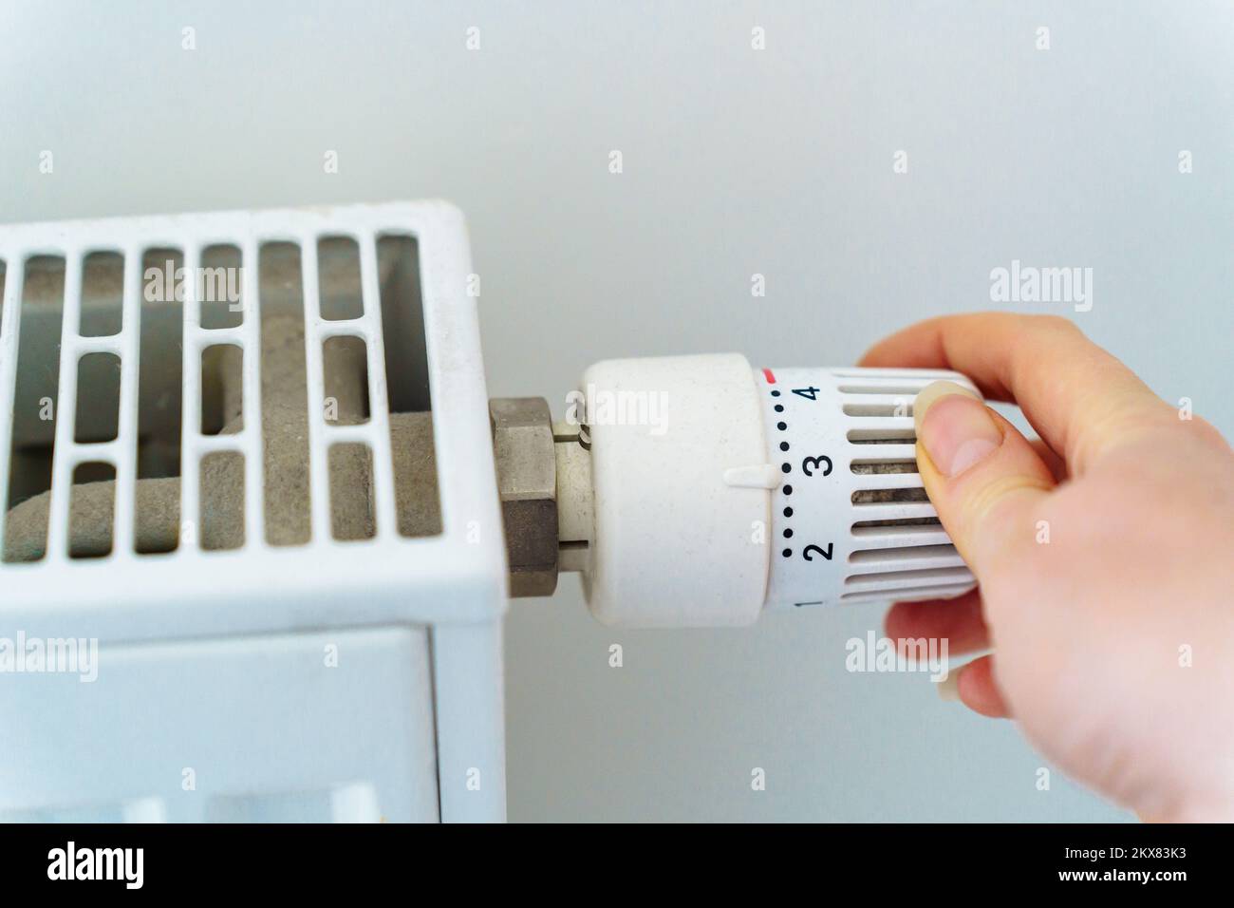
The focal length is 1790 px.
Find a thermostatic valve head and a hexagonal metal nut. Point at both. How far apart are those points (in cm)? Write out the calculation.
Thermostatic valve head: at (754, 491), depth ≈ 30.9 cm
Hexagonal metal nut: at (526, 492), depth ≈ 31.0 cm
Gap in the image plane ≈ 4.0 cm
Depth gap = 31.0 − 30.9 = 0.1 cm
Straight-line distance = √(gap in the image plane² + depth gap²) = √(4.0² + 0.1²) = 4.0 cm
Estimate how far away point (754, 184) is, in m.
0.408
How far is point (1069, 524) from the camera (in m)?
0.296
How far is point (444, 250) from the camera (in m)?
0.302
